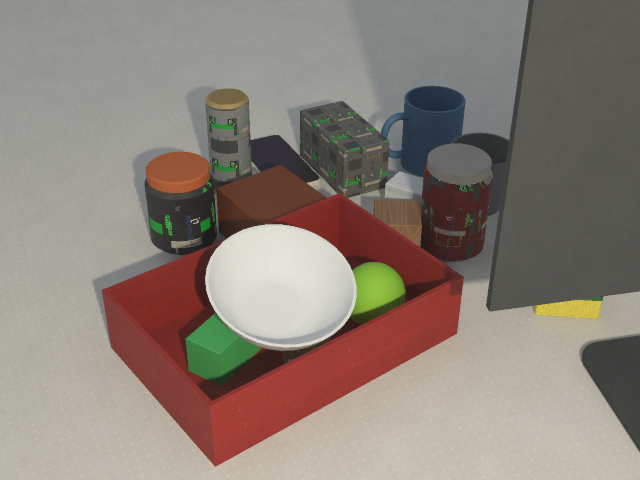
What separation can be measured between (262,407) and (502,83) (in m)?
0.834

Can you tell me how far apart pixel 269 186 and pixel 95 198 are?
247 millimetres

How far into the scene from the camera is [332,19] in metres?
1.693

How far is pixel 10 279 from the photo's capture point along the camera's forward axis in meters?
1.049

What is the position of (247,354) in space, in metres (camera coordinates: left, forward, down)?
(0.073, 0.929, 0.115)

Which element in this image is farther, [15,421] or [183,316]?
[183,316]

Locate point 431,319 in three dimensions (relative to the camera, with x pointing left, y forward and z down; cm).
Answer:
(-11.2, 93.4, 8.0)

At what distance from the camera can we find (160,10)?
1724 mm

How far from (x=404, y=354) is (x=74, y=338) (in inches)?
13.49

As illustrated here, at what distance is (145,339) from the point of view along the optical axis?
0.859 metres

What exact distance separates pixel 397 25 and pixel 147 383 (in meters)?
0.983

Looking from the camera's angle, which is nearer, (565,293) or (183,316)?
(565,293)

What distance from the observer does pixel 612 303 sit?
3.350 feet

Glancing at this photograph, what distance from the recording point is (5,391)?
90.3 centimetres

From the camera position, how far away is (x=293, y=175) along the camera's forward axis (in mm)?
1116

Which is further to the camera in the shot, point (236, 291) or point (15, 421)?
point (236, 291)

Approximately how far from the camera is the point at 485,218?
3.487 ft
